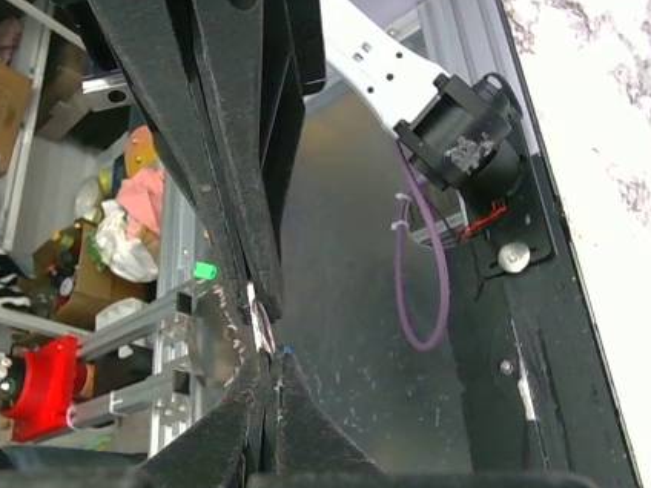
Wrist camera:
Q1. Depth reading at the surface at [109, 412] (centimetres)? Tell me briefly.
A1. About 84.8 centimeters.

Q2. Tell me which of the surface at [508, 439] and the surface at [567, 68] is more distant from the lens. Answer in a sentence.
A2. The surface at [567, 68] is the farther one.

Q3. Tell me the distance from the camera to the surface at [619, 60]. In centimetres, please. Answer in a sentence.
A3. It's 57.5 centimeters away.

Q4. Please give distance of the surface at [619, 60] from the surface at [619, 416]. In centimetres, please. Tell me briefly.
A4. About 32.4 centimeters, straight-line.

